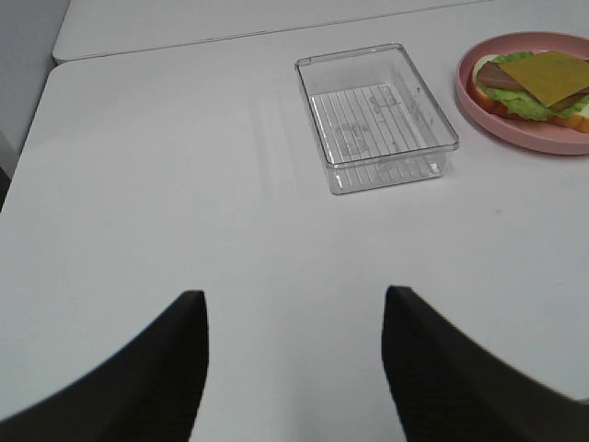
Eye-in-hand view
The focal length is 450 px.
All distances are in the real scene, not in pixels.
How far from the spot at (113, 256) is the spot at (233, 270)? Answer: ~12.0 centimeters
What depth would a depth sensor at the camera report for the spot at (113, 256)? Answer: 44.0 centimeters, roughly.
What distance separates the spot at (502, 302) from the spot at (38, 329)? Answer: I get 39.5 centimeters.
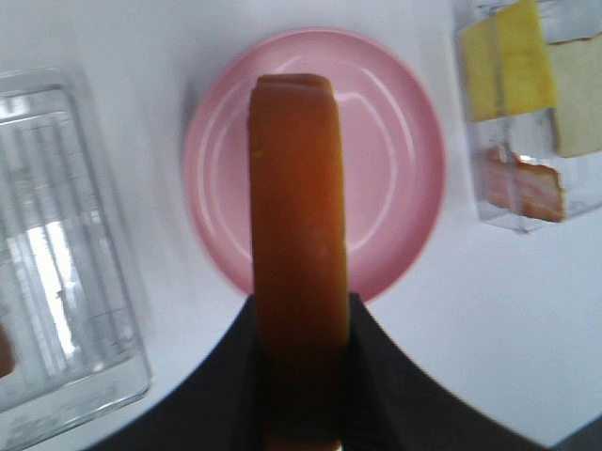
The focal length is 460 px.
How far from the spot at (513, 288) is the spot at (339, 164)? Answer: ~41.9 centimeters
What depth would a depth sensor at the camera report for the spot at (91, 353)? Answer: 31.1 centimeters, roughly.
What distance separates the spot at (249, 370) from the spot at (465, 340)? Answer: I get 39.3 centimeters.
